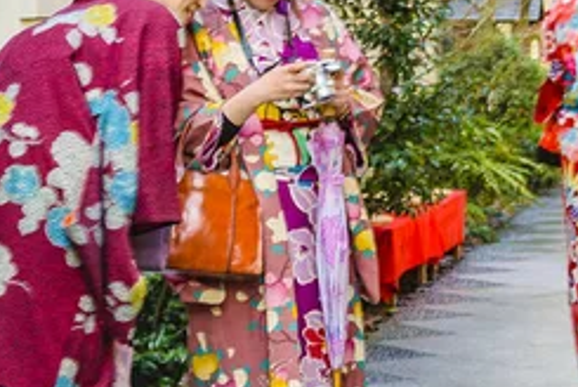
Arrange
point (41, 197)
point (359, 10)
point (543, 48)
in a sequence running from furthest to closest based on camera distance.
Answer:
point (359, 10) → point (543, 48) → point (41, 197)

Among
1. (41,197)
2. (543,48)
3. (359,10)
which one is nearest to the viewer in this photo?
(41,197)

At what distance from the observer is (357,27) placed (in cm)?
1101

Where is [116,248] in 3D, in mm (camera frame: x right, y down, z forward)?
(-444, 143, 5470)

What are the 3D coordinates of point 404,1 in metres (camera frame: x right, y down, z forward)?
(0.61, -1.02, 11.19)

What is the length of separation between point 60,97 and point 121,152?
212 millimetres

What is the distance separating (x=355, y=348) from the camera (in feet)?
20.5

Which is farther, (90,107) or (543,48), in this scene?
(543,48)

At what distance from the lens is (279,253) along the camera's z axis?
607 cm

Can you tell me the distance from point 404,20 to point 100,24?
5.80m

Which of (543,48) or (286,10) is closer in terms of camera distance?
(286,10)

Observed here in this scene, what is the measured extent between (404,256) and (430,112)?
1.28 meters

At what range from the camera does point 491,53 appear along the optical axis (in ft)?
65.2

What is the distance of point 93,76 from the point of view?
5480 mm

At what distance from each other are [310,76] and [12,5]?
7.91ft

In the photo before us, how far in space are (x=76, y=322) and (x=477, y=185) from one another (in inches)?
484

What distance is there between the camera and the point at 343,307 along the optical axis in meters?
6.20

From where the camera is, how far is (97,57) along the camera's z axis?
18.0 ft

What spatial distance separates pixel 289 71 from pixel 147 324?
10.9ft

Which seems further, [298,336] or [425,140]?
[425,140]

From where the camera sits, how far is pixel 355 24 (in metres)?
11.0

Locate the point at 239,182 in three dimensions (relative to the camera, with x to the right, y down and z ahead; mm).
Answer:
(-140, -30, 5979)

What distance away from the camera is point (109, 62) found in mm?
5489
